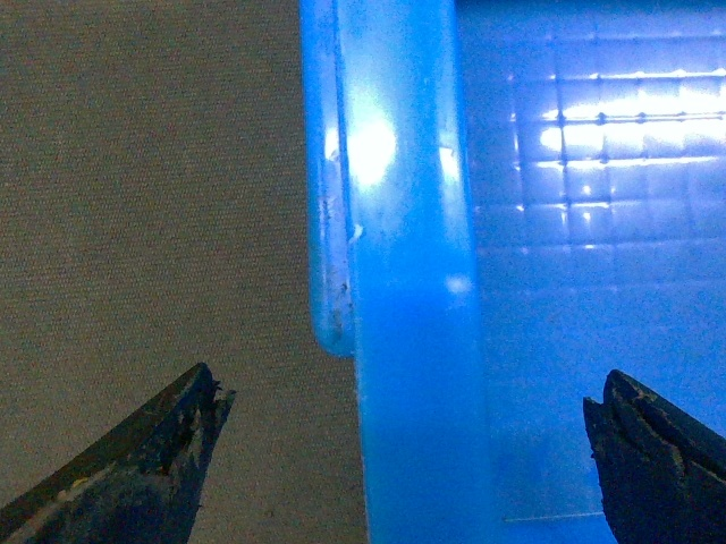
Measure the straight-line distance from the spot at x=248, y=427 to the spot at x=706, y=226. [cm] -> 24.5
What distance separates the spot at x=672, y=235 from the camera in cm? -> 22.6
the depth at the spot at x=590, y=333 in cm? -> 21.4
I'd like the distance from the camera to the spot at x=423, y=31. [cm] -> 6.4
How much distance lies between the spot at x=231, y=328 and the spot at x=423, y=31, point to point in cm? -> 18.3
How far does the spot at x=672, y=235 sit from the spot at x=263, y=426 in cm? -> 22.0
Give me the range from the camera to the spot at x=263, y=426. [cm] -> 21.8
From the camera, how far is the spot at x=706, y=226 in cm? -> 22.7
